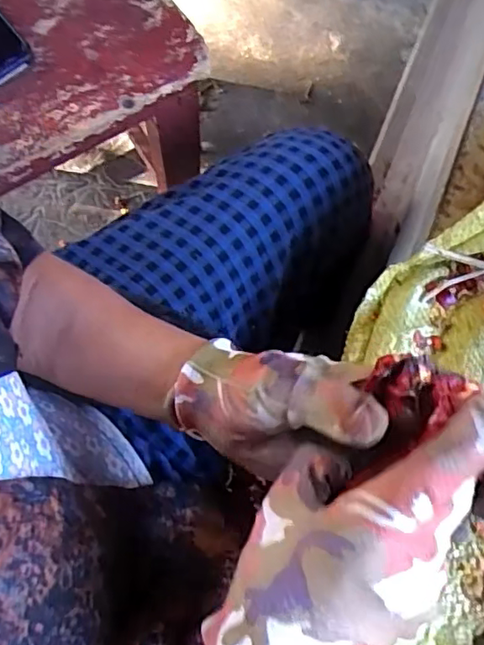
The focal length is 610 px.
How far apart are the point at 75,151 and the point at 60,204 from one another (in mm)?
509

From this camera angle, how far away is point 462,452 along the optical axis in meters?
0.225

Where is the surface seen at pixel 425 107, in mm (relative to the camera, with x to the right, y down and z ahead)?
(205, -240, 671)

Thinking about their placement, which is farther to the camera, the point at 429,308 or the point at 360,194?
the point at 360,194

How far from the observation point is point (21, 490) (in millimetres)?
286

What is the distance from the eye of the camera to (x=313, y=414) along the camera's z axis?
25.5 centimetres

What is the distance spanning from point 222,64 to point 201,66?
673 mm

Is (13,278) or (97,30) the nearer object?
(13,278)

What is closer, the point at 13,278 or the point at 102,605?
the point at 102,605

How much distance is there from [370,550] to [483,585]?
156mm

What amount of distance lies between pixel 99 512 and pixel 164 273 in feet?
0.596

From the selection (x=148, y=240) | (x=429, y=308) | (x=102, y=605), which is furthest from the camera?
(x=148, y=240)

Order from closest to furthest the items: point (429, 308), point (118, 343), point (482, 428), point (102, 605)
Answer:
point (482, 428)
point (102, 605)
point (118, 343)
point (429, 308)

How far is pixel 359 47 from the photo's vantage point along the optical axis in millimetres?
1140

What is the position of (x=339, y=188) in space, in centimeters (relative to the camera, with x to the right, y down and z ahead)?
(7.5, -10.4, 46.8)

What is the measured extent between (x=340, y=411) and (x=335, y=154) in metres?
0.282

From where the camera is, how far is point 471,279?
15.35 inches

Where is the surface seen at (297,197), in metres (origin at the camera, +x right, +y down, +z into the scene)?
(0.042, -0.095, 0.458)

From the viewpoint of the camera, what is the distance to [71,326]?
1.172 feet

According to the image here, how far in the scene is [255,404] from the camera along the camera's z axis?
0.279m

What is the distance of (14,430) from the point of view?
0.309 metres

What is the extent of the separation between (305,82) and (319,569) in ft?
3.368

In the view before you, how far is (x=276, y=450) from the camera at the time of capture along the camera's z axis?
1.004 feet
